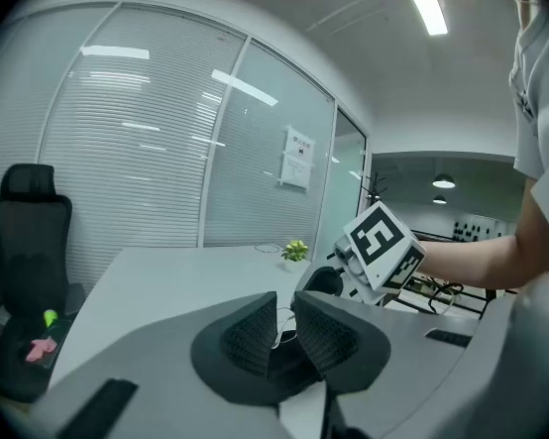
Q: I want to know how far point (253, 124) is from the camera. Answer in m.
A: 0.923 metres
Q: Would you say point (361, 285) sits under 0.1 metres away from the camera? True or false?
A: false
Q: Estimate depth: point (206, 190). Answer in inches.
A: 32.7 inches
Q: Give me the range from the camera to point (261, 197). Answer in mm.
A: 1059 millimetres
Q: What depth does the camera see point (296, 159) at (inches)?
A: 45.9 inches
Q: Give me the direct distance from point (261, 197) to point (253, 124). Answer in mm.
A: 517 millimetres
